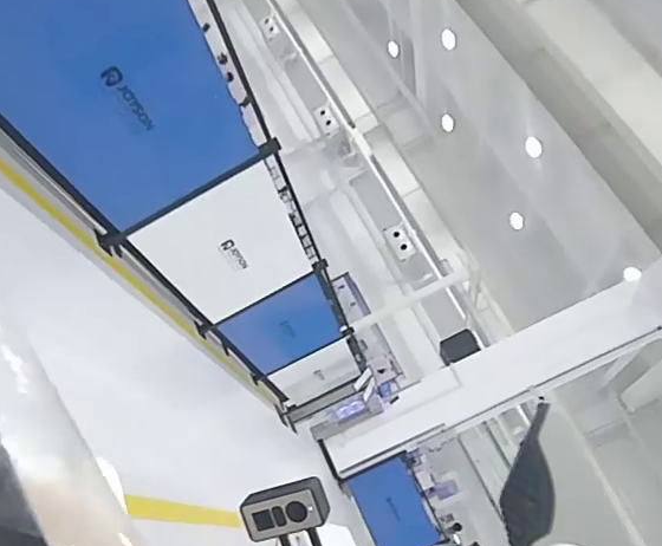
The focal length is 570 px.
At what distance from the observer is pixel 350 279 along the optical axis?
22.246 ft

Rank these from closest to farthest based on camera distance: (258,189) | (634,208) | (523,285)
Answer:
(258,189) → (634,208) → (523,285)

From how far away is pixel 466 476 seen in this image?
7276 millimetres

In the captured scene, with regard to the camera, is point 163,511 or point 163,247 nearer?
point 163,511

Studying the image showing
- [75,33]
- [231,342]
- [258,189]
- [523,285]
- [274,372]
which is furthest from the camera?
[523,285]

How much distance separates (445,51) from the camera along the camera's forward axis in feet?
23.382

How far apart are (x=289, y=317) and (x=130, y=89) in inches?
94.92

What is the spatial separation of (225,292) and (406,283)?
3.550 meters

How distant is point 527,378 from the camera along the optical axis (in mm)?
5676

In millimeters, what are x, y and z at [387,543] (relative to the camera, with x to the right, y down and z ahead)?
(650, 2928, 5870)

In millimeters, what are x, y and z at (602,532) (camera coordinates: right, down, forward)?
(45, 42, 91)

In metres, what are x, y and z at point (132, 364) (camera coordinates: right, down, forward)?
(-0.984, 0.446, 2.716)

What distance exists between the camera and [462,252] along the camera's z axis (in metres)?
7.343

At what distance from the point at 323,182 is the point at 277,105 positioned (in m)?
1.006

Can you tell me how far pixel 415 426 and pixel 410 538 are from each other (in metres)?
1.243

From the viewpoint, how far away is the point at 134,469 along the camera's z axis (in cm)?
217.5

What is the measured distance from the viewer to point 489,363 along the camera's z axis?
589.3 cm

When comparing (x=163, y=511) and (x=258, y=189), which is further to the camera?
(x=258, y=189)

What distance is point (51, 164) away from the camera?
2627 millimetres

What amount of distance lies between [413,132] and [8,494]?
25.788 ft

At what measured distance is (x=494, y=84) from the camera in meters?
6.737

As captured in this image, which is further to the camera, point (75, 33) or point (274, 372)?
point (274, 372)

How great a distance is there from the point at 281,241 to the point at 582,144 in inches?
151.42
